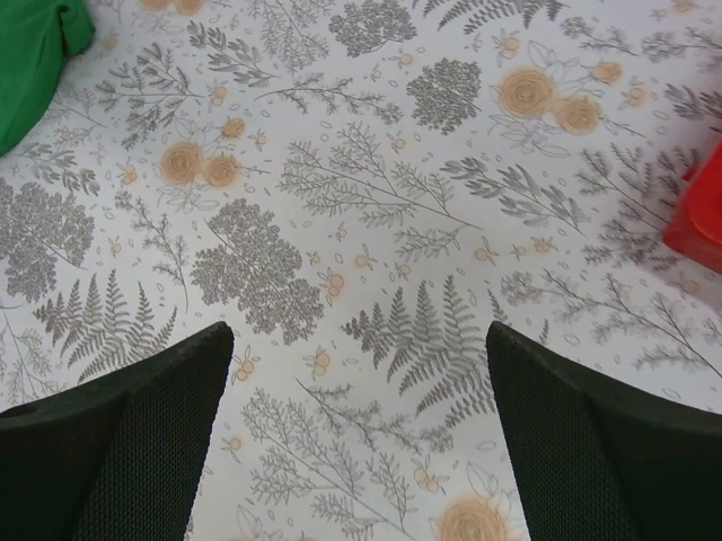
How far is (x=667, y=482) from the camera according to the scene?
0.198 feet

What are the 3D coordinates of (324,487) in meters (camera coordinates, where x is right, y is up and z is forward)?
(-0.027, -0.152, 0.316)

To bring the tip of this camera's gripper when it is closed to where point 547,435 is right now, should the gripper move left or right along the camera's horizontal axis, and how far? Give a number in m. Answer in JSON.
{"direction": "right", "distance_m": 0.044}

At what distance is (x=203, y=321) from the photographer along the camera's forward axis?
357mm

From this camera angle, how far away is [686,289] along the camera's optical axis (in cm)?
28.6

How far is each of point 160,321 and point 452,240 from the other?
0.245 meters

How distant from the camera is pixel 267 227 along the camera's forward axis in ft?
1.172

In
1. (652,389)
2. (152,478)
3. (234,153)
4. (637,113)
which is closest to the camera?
(152,478)

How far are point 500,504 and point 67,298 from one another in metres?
0.388

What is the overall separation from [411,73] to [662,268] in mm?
232

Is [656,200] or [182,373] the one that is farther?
[656,200]

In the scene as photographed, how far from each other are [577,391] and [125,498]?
0.090 meters

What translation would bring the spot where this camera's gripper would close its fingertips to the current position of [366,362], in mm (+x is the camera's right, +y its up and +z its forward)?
(5, -44, 175)

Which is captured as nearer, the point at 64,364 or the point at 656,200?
the point at 656,200

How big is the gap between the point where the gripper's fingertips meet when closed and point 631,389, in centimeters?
8.3

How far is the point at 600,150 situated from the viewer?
1.021 feet

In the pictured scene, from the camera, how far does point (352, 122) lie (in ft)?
1.167

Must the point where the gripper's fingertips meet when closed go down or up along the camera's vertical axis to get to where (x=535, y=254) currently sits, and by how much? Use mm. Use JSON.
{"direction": "up", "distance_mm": 34}

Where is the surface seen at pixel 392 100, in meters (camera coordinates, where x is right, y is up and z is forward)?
(0.024, 0.139, 0.351)

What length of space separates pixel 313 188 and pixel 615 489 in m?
0.311

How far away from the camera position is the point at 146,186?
1.275 feet

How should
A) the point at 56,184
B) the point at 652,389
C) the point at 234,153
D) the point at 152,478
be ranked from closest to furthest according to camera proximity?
the point at 152,478 → the point at 652,389 → the point at 234,153 → the point at 56,184

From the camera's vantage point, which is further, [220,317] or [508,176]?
[220,317]

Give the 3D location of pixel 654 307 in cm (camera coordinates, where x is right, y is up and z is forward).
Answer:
(19.3, -2.1, 28.9)

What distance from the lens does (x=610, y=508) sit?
0.074m

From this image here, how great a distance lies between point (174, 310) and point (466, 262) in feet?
0.778

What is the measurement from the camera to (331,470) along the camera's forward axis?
1.040ft
